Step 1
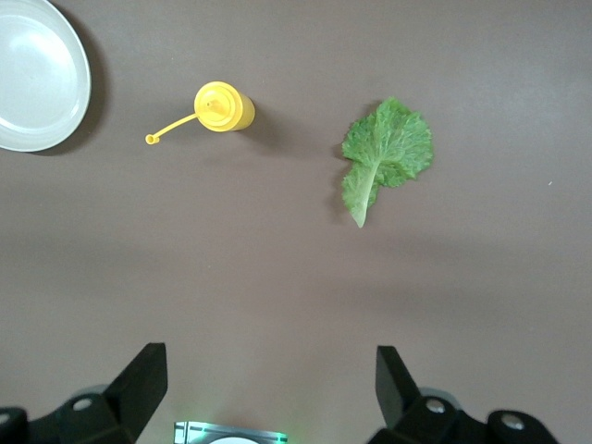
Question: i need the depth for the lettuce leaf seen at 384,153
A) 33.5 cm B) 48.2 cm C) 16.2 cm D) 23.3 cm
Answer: B

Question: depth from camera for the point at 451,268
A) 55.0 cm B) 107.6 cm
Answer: A

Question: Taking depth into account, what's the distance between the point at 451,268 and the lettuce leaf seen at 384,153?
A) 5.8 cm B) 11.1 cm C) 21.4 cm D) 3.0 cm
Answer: C

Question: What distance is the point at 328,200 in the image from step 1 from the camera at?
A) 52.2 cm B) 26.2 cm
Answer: A

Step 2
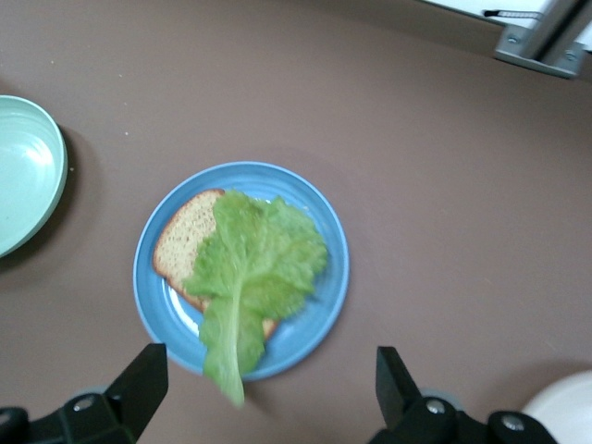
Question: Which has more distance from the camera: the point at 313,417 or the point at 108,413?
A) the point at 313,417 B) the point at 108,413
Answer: A

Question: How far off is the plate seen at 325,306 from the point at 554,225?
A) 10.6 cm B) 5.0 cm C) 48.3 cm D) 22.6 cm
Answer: D

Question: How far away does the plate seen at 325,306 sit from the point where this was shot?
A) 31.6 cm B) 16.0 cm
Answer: A

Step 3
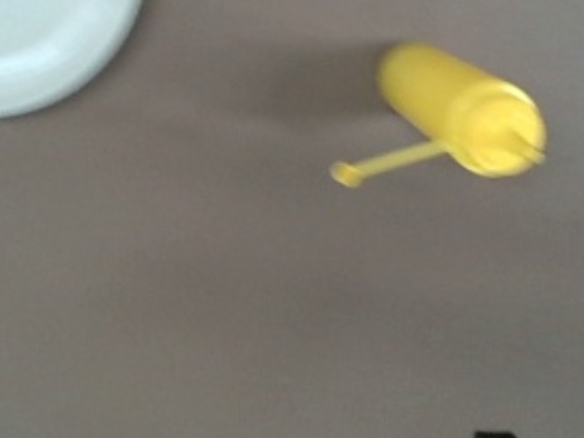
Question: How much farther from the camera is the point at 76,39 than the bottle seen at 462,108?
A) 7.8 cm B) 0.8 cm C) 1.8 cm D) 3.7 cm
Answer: A

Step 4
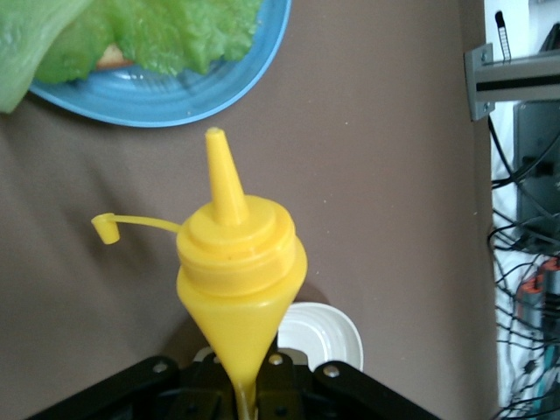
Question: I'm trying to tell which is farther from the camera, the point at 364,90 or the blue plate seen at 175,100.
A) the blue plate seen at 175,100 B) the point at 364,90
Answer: B

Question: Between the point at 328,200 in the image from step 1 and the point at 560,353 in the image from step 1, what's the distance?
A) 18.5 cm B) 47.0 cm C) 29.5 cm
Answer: B

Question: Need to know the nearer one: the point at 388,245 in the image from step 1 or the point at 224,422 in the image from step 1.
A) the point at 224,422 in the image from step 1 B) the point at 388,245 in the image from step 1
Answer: B

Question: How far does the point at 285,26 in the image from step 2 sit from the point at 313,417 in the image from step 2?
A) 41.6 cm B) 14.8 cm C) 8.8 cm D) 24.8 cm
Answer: A

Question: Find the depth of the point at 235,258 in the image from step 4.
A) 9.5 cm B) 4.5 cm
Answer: A

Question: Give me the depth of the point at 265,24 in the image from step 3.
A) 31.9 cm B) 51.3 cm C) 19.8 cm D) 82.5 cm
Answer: B

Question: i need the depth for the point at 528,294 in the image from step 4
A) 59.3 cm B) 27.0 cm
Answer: A

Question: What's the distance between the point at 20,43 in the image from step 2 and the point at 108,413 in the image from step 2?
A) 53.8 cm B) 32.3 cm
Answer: A

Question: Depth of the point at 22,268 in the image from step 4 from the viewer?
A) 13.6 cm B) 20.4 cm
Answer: B

